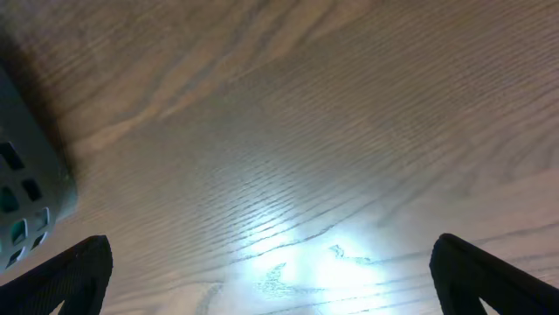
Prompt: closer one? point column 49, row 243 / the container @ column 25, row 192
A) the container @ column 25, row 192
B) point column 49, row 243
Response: A)

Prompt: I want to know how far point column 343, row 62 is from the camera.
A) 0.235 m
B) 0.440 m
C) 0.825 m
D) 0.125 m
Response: A)

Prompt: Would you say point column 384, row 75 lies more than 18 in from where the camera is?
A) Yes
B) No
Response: B)

